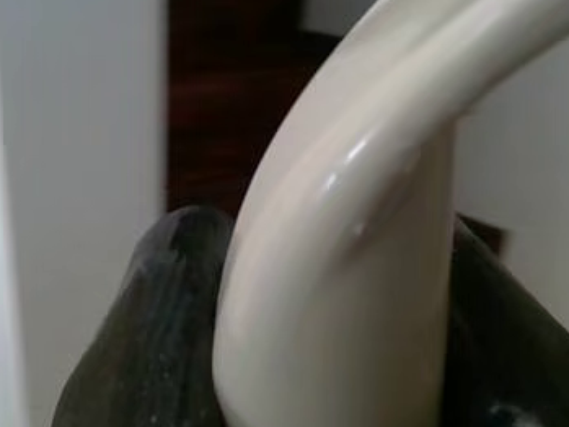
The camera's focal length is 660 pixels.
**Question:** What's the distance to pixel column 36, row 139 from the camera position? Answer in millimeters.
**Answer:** about 504 mm

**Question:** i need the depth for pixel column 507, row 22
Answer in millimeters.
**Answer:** about 64 mm

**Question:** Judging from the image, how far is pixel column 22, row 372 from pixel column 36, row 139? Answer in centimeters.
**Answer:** about 21.6 cm

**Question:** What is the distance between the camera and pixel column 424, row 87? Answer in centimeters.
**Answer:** about 6.6 cm

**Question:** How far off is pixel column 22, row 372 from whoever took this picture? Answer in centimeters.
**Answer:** about 57.1 cm

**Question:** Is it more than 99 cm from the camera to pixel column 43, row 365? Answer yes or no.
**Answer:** no

